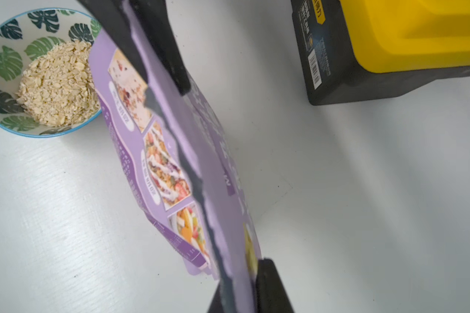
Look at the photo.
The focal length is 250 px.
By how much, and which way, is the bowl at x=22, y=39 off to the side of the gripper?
Left 0.23m.

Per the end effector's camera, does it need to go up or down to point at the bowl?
Up.

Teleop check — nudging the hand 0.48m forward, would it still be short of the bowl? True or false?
False.

